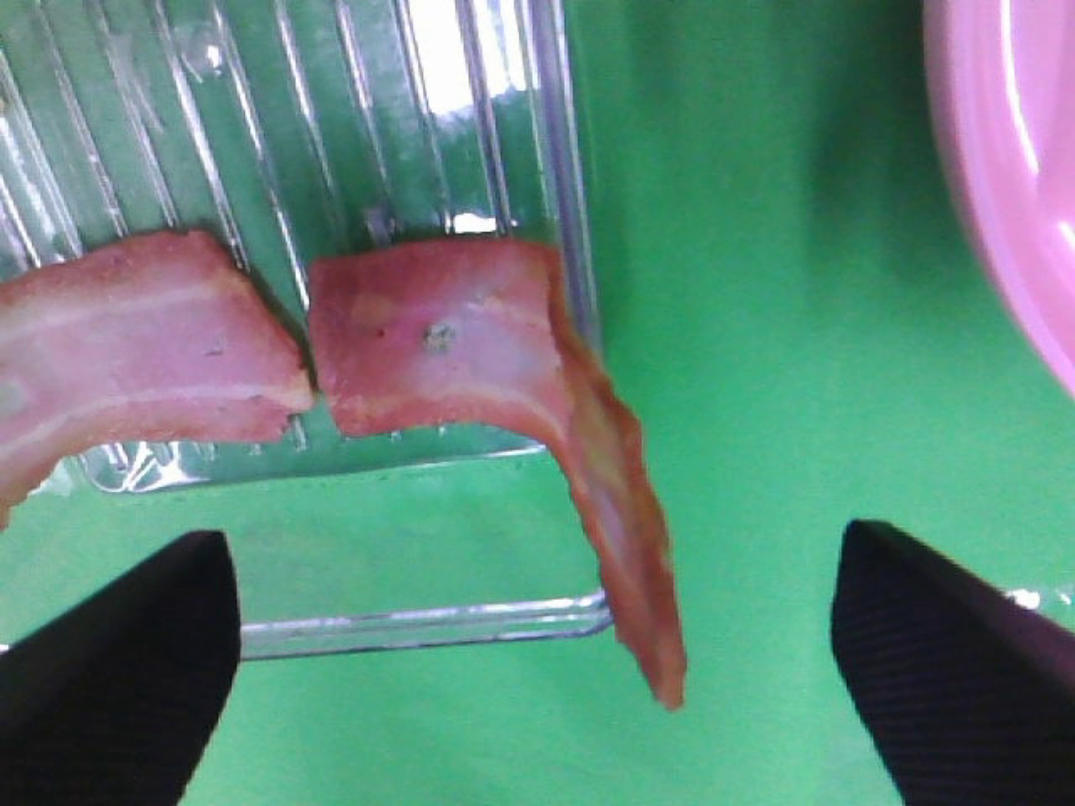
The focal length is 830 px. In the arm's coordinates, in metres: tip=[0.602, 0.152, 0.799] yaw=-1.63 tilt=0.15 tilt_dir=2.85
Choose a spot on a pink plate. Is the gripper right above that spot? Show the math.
Pink plate: at (998, 54)
Spot straight below the gripper: (541, 370)
Gap right in the image ≈ 0.070 m
Gap up in the image ≈ 0.067 m
Image right, in the arm's axes = (cos(yaw), sin(yaw)) = (cos(-1.63), sin(-1.63)) = (-0.059, -0.998)
Image up, in the arm's axes = (-sin(yaw), cos(yaw)) = (0.998, -0.059)
Move = gap right · image right + gap up · image up = 0.070 · (-0.059, -0.998) + 0.067 · (0.998, -0.059) = (0.063, -0.074) m
Goal = tip + move = (0.602, 0.152) + (0.063, -0.074) = (0.665, 0.078) m
Length of the move = √(0.063² + (-0.074)²) = 0.097 m
Lined up (within 0.02 m)? 0.097 ≥ 0.02, so no
